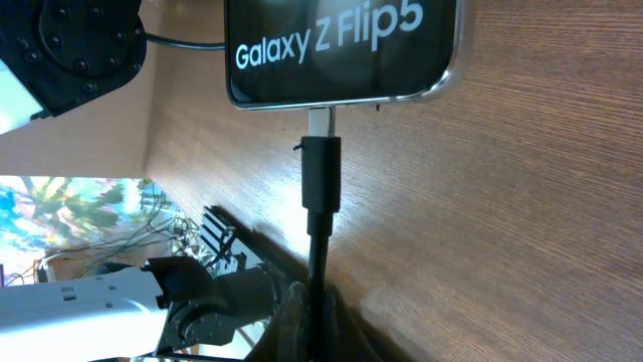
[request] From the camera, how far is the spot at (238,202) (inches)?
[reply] 19.8 in
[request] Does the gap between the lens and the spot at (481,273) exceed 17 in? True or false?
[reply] false
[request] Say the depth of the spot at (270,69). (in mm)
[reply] 84 mm
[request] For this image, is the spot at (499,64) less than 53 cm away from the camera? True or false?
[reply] true
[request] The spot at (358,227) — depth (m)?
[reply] 0.344 m
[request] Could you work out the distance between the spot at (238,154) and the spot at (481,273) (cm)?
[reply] 37.0 cm
